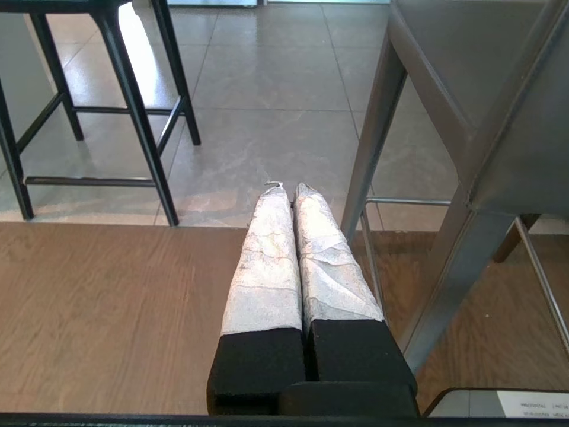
[INFO] depth reading for pixel (69, 190): 1.087 meters
[INFO] farther object (pixel (511, 76) | pixel (74, 63)): Pixel (74, 63)
[INFO] est. distance pixel (7, 309) to pixel (46, 273): 0.112 meters
[INFO] pixel (142, 313) camera distance: 0.831 meters
[INFO] distance between pixel (40, 206) and pixel (69, 190): 0.093 meters
[INFO] pixel (40, 206) minus pixel (7, 309) depth: 0.220 meters
